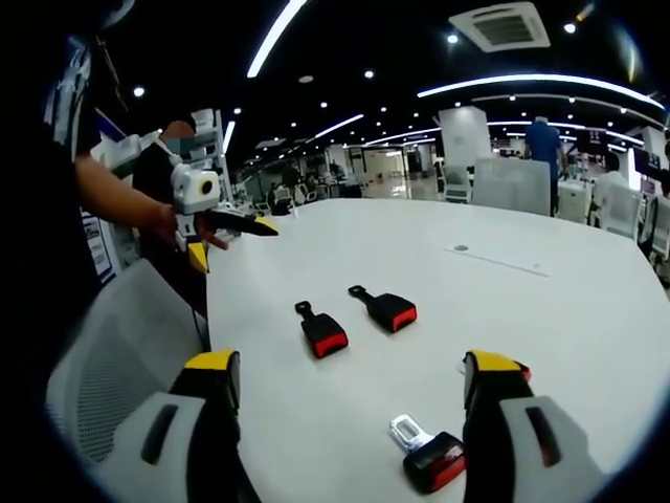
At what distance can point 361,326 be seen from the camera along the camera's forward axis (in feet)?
1.068

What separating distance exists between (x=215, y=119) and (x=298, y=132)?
3.833 metres

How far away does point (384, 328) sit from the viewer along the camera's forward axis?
1.023 feet

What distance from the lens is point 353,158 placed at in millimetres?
5603

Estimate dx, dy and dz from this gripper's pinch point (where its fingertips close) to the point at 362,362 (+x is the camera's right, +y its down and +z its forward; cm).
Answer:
(2.1, 7.2, 13.3)

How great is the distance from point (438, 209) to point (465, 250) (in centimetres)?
54.4

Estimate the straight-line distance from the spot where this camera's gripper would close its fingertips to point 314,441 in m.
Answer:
0.129

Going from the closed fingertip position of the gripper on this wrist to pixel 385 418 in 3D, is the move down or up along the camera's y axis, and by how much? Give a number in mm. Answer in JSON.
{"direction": "down", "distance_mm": 101}

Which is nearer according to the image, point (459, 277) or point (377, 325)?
point (377, 325)

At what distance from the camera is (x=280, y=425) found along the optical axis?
17.9 centimetres

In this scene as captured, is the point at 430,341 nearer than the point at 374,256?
Yes

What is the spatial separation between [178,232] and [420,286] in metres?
0.432

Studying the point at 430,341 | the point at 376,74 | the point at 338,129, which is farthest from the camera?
the point at 338,129

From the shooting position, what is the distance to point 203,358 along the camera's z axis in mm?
117

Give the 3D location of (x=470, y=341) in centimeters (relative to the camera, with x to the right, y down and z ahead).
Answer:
(17.2, 11.4, 24.7)

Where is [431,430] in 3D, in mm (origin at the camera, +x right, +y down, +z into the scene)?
(85, 166, 151)

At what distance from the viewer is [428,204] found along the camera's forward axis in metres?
1.095

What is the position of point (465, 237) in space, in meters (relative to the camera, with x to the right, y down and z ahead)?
(0.368, -0.059, 0.592)

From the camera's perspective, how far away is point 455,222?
0.743 metres

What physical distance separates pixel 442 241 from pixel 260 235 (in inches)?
19.25

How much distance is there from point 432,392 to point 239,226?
1.183 ft

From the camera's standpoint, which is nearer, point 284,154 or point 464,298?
point 464,298

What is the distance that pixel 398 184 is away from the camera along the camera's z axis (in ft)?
17.508

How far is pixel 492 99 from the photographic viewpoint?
10.129 feet

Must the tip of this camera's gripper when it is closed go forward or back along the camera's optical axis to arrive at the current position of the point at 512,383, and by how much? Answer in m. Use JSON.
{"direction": "back", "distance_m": 0.042}

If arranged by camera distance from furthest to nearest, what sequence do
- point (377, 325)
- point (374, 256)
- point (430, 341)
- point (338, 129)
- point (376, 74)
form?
point (338, 129) > point (376, 74) > point (374, 256) > point (377, 325) > point (430, 341)

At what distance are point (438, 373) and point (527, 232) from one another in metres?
0.649
